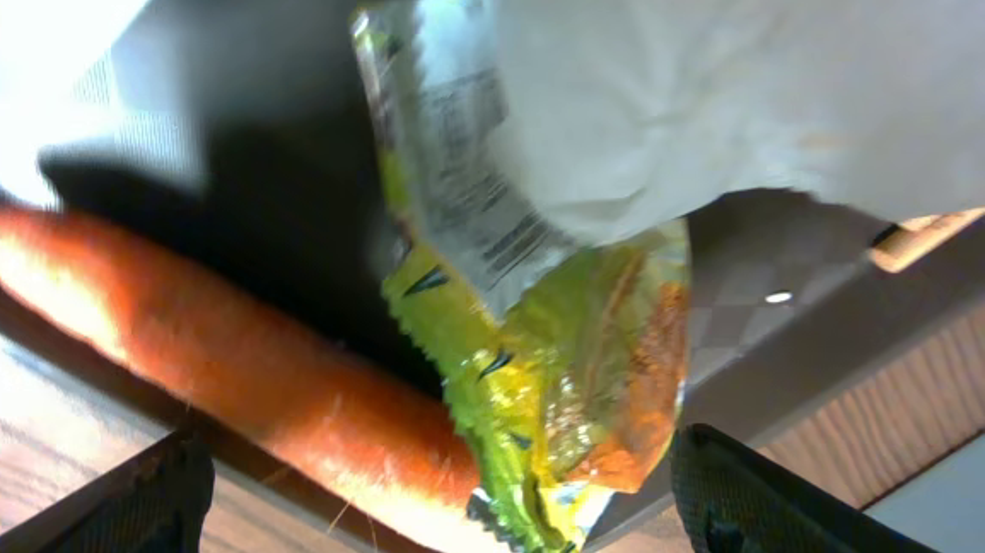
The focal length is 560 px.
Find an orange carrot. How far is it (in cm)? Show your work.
Pixel: (209, 343)
Edge pixels: (215, 416), (277, 312)
Apparent size = √((277 − 215)² + (416 − 312)²) = 121 px
Physical size ≈ 2.0 cm
Depth = focal length × physical size ÷ apparent size = 560 × 2.0 ÷ 121 = 9.3 cm
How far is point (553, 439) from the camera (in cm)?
9.3
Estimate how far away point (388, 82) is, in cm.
7.2
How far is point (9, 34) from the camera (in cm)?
7.7
